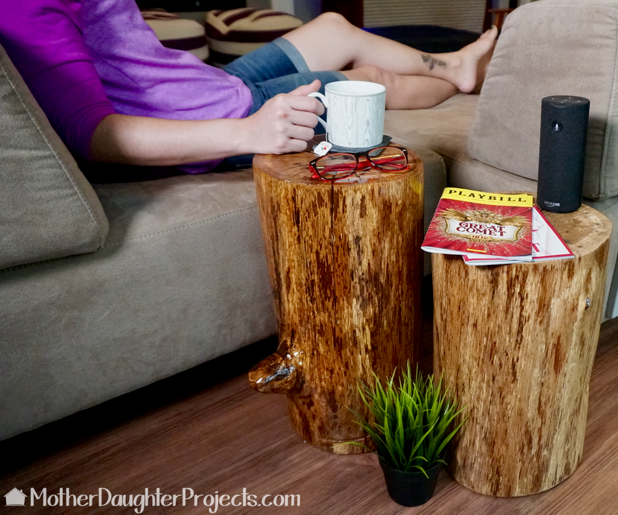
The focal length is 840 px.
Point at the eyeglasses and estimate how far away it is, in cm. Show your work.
Position in the image: (352, 161)
Edges: (310, 168), (406, 156)
Size in the image = √((406 - 310)² + (168 - 156)²) = 97 px
Actual size ≈ 14.0 cm
Distance from the camera = focal length × actual size / size in the image = 840 × 14.0 / 97 = 121.2 cm
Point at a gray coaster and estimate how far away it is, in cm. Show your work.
Position in the image: (363, 150)
Edges: (314, 147), (390, 141)
Size in the image = √((390 - 314)² + (147 - 141)²) = 76 px
Actual size ≈ 11.6 cm
Distance from the camera = focal length × actual size / size in the image = 840 × 11.6 / 76 = 128.2 cm
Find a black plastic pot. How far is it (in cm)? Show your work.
Position in the image: (410, 485)
Edges: (386, 483), (435, 486)
Size in the image = √((435 - 386)² + (486 - 483)²) = 49 px
Actual size ≈ 6.9 cm
Distance from the camera = focal length × actual size / size in the image = 840 × 6.9 / 49 = 118.3 cm
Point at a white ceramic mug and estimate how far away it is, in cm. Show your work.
Position in the image: (354, 113)
Edges: (344, 80), (364, 149)
Size in the image = √((364 - 344)² + (149 - 80)²) = 72 px
Actual size ≈ 10.3 cm
Distance from the camera = focal length × actual size / size in the image = 840 × 10.3 / 72 = 120.2 cm
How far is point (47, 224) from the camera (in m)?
1.167
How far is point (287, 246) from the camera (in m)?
1.204
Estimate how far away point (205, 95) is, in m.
1.450
